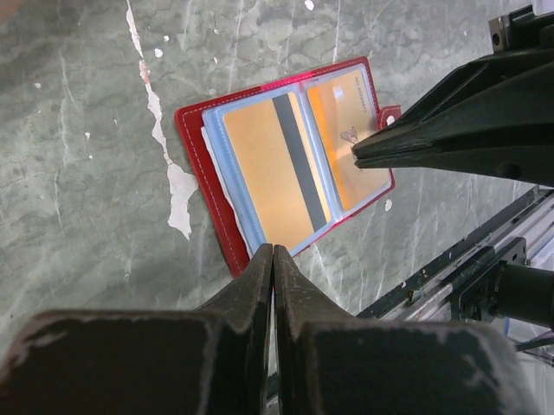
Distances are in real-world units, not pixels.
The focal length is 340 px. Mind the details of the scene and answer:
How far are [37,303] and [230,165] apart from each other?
10.4 centimetres

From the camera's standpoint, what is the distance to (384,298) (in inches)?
12.13

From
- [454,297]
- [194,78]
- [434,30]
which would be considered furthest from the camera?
[454,297]

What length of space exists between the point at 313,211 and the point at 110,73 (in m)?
0.13

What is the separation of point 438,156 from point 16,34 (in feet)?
0.61

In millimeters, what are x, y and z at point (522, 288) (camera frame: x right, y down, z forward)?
(271, 87, 369)

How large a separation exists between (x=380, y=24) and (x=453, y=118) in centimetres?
15.2

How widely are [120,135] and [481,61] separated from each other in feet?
0.59

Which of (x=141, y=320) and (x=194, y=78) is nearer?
(x=141, y=320)

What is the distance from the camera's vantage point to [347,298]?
0.25 m

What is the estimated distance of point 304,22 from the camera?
215 mm

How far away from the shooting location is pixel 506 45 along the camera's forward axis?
0.562 ft

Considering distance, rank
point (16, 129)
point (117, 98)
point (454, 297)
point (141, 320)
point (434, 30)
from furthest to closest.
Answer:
point (454, 297) > point (434, 30) > point (117, 98) > point (16, 129) > point (141, 320)

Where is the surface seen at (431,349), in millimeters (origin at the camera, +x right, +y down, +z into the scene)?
(17, 15, 36)

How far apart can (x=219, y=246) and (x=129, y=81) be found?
0.305 feet

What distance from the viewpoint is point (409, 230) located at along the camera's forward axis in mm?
301

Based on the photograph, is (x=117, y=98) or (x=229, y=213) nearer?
(x=117, y=98)

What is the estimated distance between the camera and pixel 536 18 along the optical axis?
0.16 m

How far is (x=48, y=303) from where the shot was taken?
0.14 metres

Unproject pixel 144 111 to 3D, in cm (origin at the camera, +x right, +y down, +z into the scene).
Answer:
(-6.2, -4.6, 15.9)

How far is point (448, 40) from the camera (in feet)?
1.07

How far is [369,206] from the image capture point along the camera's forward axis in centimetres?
26.4

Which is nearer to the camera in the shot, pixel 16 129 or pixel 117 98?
pixel 16 129
